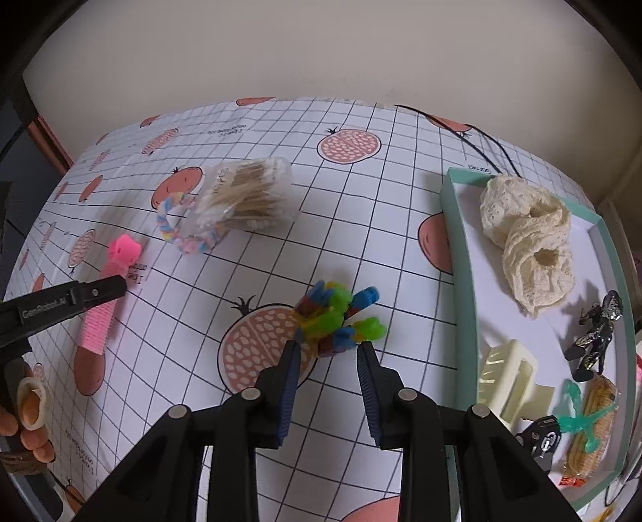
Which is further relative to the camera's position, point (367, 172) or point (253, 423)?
point (367, 172)

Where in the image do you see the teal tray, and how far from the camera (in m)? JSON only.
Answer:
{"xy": [454, 257], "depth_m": 0.159}

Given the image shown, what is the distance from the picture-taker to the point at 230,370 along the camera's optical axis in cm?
14.4

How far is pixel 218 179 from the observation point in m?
0.178

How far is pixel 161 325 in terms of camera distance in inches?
6.26

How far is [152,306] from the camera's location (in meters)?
0.166

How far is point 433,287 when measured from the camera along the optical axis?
15.8cm

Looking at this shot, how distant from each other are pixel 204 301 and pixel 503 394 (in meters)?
0.200

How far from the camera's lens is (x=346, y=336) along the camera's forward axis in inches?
4.90

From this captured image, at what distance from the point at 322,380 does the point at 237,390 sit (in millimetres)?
55

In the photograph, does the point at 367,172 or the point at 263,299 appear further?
the point at 367,172

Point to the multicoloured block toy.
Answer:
(335, 317)

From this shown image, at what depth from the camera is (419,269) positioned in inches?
6.46

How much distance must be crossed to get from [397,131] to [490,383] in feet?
0.871

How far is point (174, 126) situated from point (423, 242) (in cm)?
43.4

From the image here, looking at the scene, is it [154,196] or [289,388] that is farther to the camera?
[154,196]

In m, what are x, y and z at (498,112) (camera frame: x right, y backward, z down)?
(0.254, -0.229, -0.250)

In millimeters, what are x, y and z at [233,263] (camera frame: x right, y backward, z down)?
(-69, -176, -14)

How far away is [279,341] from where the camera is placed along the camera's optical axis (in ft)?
0.492

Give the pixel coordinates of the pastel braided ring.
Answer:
(181, 229)
